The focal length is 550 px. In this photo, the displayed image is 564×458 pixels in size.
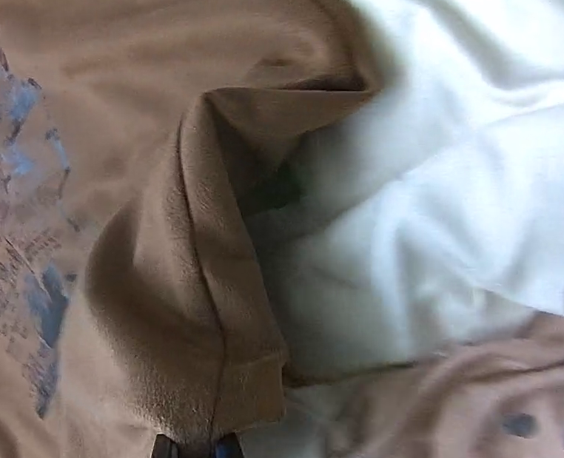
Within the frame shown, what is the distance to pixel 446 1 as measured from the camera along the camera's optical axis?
0.567 ft

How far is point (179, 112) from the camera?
24.2 centimetres

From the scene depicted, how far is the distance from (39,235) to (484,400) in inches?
11.05

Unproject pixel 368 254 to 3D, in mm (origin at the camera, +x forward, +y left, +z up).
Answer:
(198, -31, -9)

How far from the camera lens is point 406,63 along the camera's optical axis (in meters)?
0.186

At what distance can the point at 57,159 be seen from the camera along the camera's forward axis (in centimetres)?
30.8

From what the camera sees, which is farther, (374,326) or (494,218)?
(374,326)

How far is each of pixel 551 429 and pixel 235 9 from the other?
200 mm

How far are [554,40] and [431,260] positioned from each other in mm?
86

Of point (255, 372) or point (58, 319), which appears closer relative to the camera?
point (255, 372)

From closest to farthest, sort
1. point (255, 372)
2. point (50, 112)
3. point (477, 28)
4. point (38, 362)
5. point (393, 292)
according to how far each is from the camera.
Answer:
point (255, 372) → point (477, 28) → point (393, 292) → point (50, 112) → point (38, 362)

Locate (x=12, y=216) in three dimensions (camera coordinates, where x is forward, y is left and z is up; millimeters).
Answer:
(354, 187, 14)

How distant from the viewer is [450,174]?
0.174 meters

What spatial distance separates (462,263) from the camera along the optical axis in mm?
175

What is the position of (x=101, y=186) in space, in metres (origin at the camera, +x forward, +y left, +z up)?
(0.283, 0.095, 0.025)

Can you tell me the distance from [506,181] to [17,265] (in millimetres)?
324

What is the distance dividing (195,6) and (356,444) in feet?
0.653

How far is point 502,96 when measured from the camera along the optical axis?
165 mm

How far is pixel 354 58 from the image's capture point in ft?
0.636

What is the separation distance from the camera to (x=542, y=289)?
157 millimetres

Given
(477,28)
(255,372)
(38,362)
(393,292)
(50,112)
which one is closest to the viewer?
(255,372)

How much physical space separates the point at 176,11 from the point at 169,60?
24 mm
